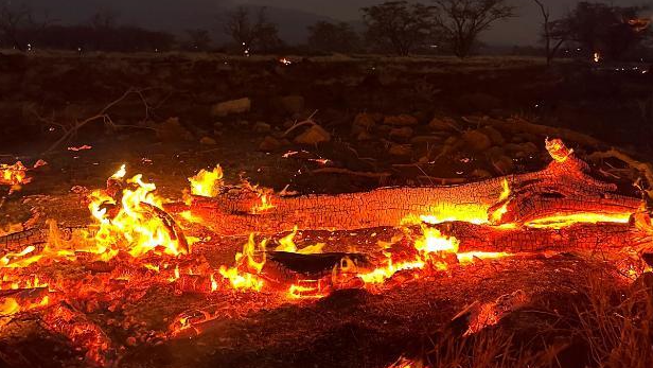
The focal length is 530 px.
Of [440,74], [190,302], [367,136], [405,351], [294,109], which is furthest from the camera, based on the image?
[440,74]

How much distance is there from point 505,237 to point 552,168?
3.60ft

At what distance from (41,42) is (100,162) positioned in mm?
50068

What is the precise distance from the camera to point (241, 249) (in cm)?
482

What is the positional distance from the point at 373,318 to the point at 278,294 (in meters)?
0.76

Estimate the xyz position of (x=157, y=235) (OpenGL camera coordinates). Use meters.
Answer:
(-1.46, -0.45, -4.60)

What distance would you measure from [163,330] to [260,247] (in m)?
1.50

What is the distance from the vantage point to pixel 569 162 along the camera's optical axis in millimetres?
5013

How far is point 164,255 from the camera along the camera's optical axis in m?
4.48

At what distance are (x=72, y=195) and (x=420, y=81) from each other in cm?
1233

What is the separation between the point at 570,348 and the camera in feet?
9.38

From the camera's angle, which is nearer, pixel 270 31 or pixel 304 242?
pixel 304 242

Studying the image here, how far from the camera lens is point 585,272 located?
4127mm

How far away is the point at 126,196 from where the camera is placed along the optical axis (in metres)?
4.68

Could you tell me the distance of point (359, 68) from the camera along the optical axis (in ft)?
67.4

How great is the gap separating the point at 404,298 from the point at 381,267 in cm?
39

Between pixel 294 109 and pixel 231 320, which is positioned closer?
pixel 231 320

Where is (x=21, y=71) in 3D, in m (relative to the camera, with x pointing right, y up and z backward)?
(-9.41, 3.46, -16.71)

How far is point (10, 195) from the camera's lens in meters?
6.45

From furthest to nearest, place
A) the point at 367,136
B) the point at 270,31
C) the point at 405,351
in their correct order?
1. the point at 270,31
2. the point at 367,136
3. the point at 405,351

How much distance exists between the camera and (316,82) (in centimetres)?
1681

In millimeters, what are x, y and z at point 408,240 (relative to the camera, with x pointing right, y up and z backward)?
(698, -478, -4506)
